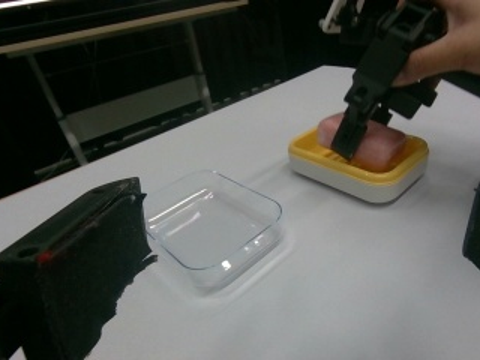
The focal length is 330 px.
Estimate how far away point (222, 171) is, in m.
0.402
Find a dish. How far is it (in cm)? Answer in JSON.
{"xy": [362, 180], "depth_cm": 29.8}
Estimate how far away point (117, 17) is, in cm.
128.9
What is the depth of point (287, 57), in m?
2.088
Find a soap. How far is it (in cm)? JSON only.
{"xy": [377, 143], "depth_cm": 30.0}
